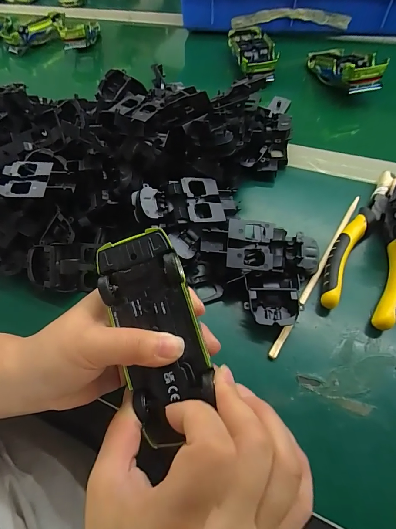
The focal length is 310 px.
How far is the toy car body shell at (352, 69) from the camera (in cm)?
41.7
